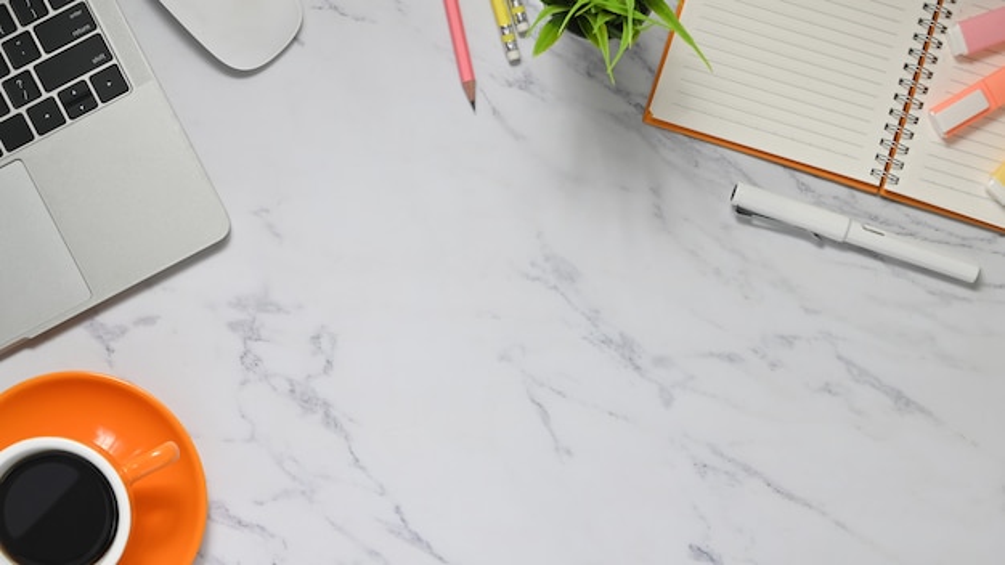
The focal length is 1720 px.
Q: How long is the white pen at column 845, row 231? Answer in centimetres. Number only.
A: 13.9
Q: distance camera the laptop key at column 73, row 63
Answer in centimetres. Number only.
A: 87.7
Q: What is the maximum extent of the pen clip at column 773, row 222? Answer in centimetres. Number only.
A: 5.1
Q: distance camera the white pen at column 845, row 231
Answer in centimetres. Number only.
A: 91.9
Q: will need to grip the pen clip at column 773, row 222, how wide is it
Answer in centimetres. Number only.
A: 0.5
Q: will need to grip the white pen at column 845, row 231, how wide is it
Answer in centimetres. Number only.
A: 1.3
